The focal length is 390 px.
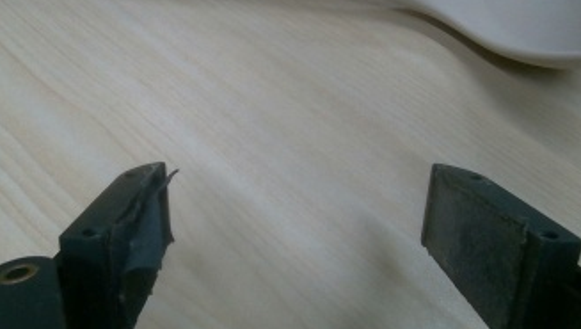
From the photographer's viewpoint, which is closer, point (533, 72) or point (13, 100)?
point (13, 100)

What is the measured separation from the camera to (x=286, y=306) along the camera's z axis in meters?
0.114

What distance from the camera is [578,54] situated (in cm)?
13.8

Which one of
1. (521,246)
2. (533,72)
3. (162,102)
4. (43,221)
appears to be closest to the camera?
(521,246)

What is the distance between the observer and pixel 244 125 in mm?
135

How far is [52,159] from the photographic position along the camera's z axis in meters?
0.122

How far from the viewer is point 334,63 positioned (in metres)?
0.149

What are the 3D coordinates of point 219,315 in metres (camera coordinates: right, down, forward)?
(-0.021, 0.044, 0.111)

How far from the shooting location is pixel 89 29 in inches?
5.64

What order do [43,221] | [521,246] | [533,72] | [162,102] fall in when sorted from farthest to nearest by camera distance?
[533,72] → [162,102] → [43,221] → [521,246]

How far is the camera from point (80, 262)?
6.1cm

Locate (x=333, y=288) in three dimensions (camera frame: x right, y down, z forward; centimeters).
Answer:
(1.3, 3.7, 11.8)

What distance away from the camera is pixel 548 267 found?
6.8 centimetres

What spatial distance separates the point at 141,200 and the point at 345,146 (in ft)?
0.260

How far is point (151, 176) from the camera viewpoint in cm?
8.3

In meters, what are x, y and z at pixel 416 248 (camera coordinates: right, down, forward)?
(0.040, 0.026, 0.126)

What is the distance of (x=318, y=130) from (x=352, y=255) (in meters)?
0.044

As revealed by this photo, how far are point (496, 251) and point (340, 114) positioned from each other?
7.6cm

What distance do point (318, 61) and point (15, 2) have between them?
124 millimetres

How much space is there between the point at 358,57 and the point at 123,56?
0.090 meters

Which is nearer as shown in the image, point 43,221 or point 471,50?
point 43,221

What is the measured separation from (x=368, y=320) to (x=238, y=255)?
0.043 metres
